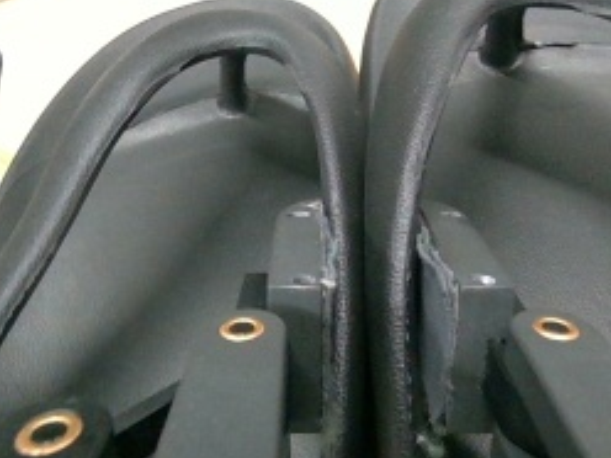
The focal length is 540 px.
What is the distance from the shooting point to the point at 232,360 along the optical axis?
2.58 inches

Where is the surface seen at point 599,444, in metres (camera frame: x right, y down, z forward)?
(0.029, 0.021, 0.051)

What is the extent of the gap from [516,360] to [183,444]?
1.64 inches

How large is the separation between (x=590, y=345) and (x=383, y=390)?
31 mm

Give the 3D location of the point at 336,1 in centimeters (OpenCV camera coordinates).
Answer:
(1.4, -10.2, 23.6)

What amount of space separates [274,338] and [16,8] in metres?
0.33

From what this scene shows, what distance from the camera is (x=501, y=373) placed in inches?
2.81

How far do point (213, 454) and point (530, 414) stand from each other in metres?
0.04

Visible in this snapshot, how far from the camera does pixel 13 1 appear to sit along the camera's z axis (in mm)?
323

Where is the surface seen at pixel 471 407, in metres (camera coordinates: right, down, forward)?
(0.024, 0.026, 0.077)

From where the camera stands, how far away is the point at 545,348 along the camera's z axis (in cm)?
6.6

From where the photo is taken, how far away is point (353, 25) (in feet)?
0.74

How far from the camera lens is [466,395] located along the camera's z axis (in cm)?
7.7

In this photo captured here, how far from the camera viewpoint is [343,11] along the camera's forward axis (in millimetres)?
232

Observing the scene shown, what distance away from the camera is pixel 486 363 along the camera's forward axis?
0.08m

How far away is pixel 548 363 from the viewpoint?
0.06 m
